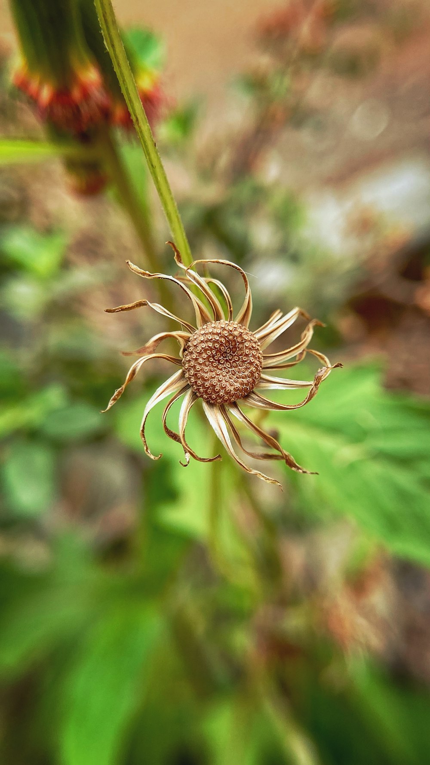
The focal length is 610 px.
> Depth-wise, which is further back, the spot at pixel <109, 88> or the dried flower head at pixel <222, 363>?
The spot at pixel <109, 88>
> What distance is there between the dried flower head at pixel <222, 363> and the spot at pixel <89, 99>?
5.1 centimetres
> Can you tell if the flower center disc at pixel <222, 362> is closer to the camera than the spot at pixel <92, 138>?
Yes
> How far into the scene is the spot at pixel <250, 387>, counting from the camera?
8.0 centimetres
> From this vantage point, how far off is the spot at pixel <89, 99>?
9.4 centimetres
